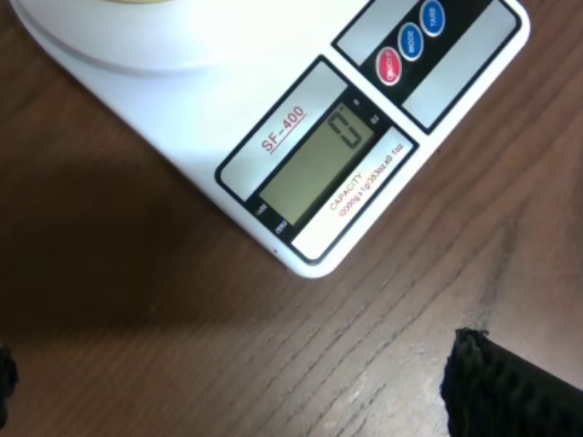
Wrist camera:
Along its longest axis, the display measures 52 mm.
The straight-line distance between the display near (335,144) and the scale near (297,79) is 31 mm.
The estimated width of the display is 20 mm.
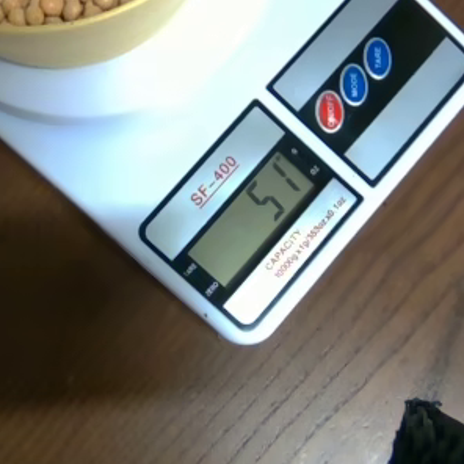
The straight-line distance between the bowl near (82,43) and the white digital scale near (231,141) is 64 mm.
